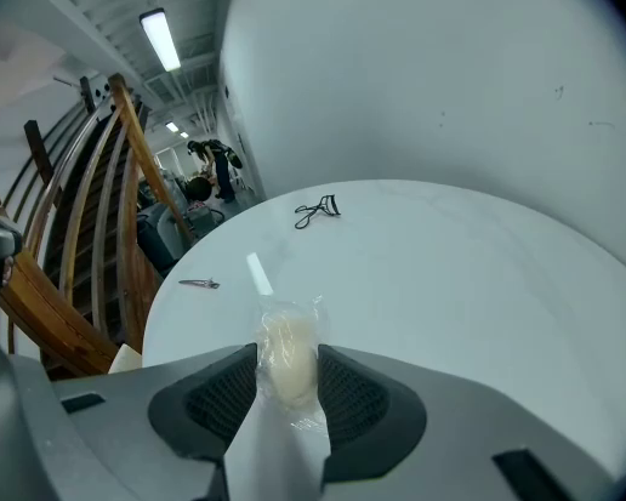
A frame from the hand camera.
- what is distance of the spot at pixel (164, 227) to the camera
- 1438 millimetres
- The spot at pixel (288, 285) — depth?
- 208 millimetres
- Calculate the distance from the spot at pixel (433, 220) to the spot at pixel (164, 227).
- 2014 millimetres
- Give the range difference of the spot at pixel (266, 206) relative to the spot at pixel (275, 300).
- 238 millimetres
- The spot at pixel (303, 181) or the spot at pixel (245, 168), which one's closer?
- the spot at pixel (303, 181)
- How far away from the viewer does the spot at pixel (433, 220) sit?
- 266 millimetres
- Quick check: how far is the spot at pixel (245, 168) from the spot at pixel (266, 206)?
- 3447 millimetres
